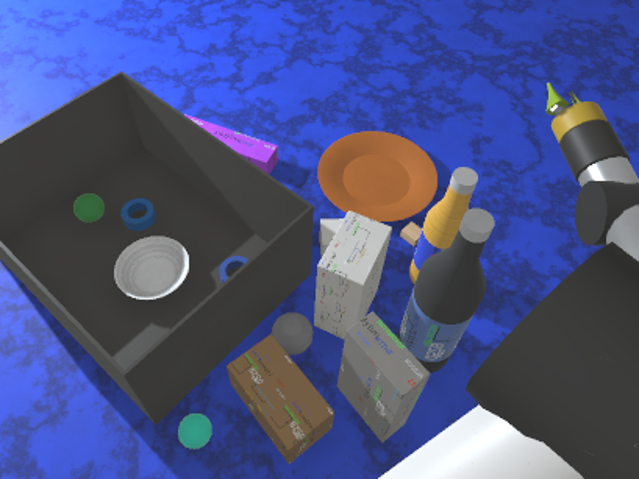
Can you see whether the plate at x=377, y=175 or the ball at x=194, y=431 is farther from the camera?

The plate.

Depth check: is the surface at x=150, y=147 in front of the bottle at x=447, y=294 from the camera's point of view?

No.

what is distance of the surface at x=8, y=127 to the camera

39.6 in.

What is the distance between the camera and the box at x=380, y=376?

23.7 in.

Which is the closer of the two, the surface at x=258, y=379 or the surface at x=597, y=287?

The surface at x=597, y=287.

Which of the surface at x=380, y=403 or the surface at x=127, y=172 is the shorter distance from the camera?

The surface at x=380, y=403.

